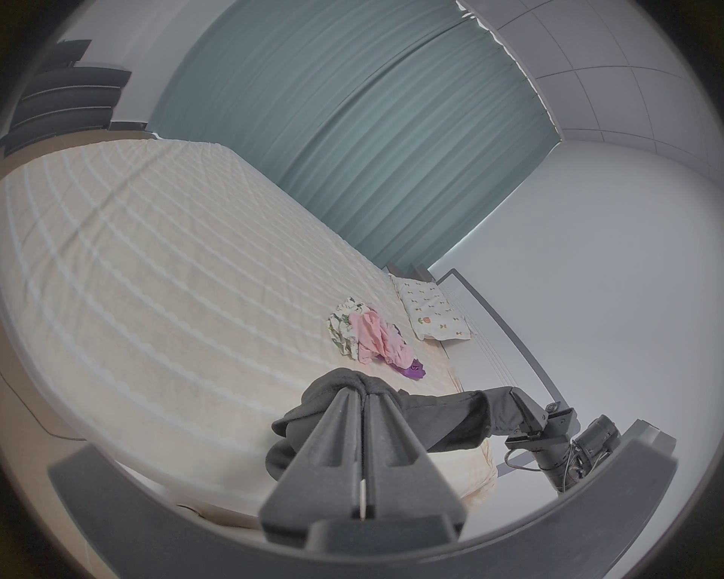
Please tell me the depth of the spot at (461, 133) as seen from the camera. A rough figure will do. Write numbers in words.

One hundred thirty-one centimetres

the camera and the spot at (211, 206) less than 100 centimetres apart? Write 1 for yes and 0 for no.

1

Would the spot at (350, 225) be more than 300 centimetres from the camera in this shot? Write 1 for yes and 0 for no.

0

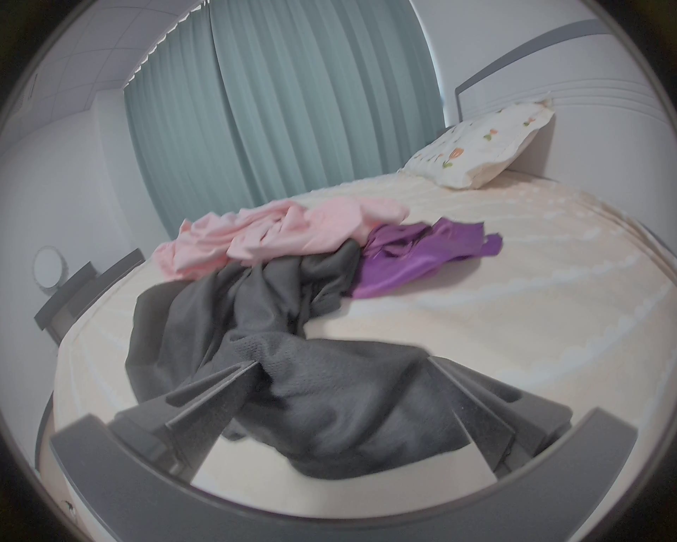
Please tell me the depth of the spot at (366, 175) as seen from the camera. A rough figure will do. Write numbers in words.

One hundred twenty-nine centimetres

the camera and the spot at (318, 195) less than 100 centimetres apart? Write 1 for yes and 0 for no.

1

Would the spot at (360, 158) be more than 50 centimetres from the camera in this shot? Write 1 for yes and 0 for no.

1

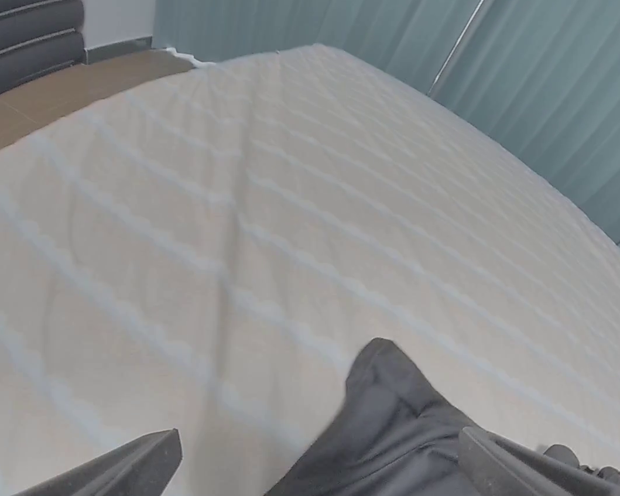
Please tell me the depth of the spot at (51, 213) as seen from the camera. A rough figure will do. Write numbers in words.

Twenty-four centimetres

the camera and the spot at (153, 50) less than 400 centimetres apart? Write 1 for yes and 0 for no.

1

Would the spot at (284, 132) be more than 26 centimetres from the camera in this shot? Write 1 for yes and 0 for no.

1

